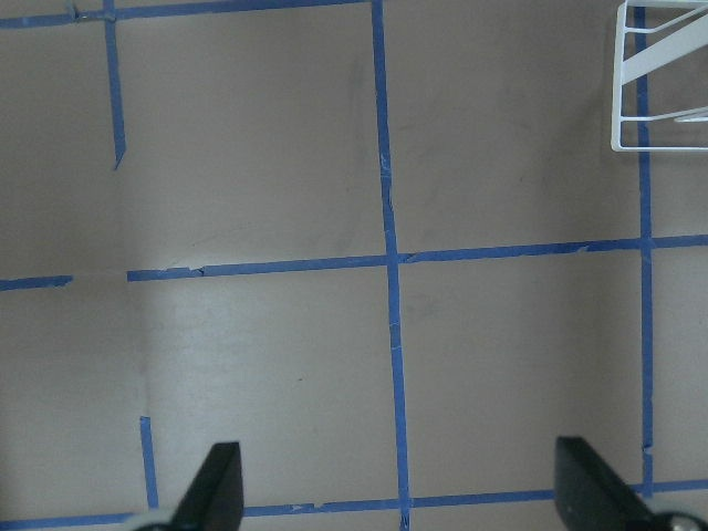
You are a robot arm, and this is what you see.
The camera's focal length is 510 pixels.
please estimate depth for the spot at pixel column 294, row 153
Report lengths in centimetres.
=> around 47.6 centimeters
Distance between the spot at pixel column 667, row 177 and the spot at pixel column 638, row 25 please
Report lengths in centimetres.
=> around 14.0 centimeters
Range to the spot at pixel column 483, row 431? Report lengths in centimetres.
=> around 49.7 centimeters
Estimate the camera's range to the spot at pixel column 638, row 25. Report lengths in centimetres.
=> around 46.4 centimeters
